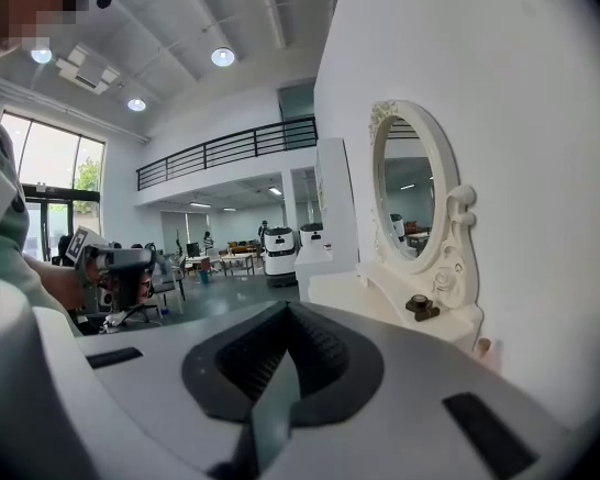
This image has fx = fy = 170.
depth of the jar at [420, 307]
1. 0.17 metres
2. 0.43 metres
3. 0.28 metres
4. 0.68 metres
2.
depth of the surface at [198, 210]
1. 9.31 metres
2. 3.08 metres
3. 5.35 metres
3.
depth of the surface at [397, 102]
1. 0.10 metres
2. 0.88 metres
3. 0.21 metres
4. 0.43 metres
4.
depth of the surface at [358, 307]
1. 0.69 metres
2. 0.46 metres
1.
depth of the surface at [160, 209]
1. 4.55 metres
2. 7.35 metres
1.
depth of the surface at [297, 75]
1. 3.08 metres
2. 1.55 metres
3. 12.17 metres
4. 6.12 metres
1.
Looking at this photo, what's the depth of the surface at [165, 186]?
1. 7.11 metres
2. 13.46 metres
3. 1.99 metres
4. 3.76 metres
4.
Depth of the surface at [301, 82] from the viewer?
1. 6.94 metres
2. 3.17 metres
2.
